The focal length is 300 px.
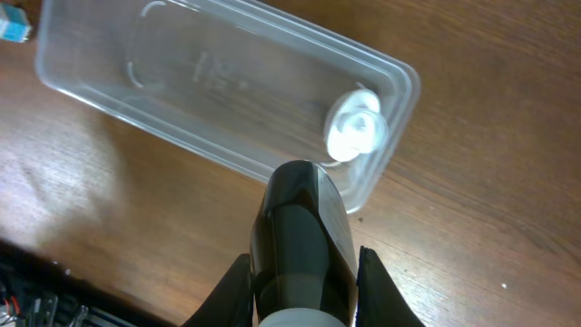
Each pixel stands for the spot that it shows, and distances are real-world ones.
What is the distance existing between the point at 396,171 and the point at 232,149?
19.5cm

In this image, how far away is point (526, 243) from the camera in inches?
13.21

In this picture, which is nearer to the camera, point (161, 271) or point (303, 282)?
point (303, 282)

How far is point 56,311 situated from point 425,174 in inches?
20.98

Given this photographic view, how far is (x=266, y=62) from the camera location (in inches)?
13.19

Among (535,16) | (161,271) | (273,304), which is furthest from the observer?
(161,271)

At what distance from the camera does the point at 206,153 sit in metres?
0.365

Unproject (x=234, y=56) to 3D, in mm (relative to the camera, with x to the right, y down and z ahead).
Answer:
(-61, -121, 338)

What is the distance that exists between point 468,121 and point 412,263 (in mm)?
179

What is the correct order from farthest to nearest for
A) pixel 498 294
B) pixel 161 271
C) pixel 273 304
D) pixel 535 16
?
pixel 161 271 → pixel 498 294 → pixel 535 16 → pixel 273 304

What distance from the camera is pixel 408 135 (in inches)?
13.00

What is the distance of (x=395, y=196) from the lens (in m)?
0.345

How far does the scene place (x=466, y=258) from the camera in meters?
0.347

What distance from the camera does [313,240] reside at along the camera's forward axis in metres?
0.086

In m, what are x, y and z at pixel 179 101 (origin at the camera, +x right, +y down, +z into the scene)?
(-0.132, -0.074, 0.357)

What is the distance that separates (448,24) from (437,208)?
200 mm

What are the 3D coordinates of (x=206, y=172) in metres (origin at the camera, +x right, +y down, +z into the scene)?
(-0.102, 0.012, 0.370)

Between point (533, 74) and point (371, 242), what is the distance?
0.249 meters

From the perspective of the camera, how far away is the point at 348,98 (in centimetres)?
24.5

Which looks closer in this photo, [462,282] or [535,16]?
[535,16]

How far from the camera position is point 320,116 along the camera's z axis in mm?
338

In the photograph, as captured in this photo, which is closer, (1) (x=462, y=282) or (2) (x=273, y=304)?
(2) (x=273, y=304)

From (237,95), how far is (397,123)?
0.610 ft
